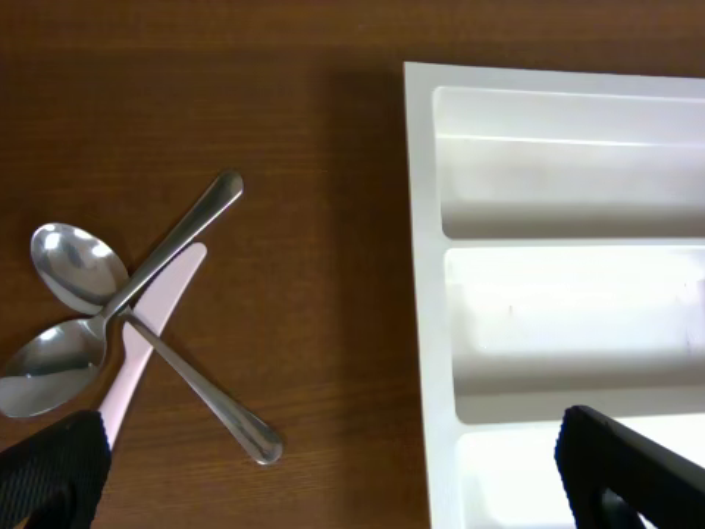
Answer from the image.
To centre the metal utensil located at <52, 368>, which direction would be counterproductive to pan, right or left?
right
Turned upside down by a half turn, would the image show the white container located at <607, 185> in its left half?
yes
